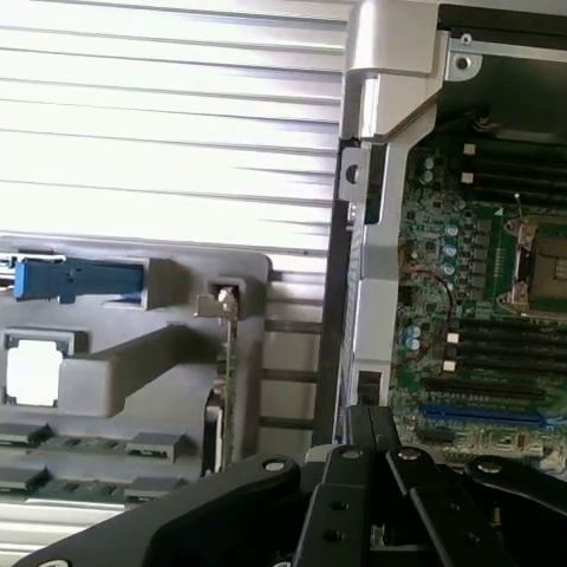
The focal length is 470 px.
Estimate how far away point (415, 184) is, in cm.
35.1
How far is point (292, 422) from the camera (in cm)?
37.5
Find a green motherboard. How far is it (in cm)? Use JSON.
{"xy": [551, 341], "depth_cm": 35.4}
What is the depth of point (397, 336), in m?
0.355
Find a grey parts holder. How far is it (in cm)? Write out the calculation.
Position in the image: (125, 425)
Endpoints: (115, 500), (133, 244)
Size in pixels = √((133 - 115)² + (500 - 244)²) = 257 px
Physical size ≈ 19.8 cm
Distance from the camera = focal length × physical size / size in pixels = 470 × 19.8 / 257 = 36.2 cm
